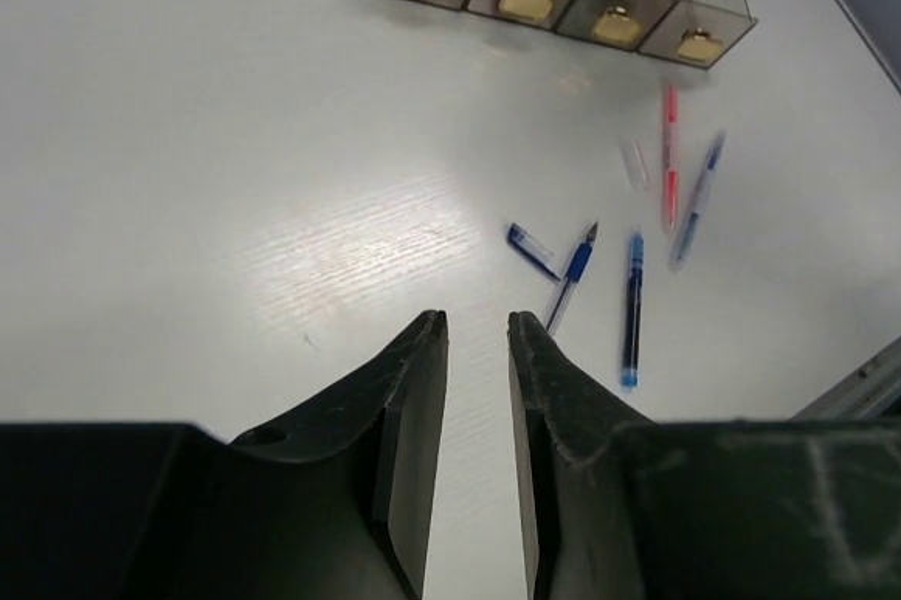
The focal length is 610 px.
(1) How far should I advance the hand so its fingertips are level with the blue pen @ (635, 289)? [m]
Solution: 0.171
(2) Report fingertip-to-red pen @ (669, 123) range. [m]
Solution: 0.406
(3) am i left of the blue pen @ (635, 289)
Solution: Yes.
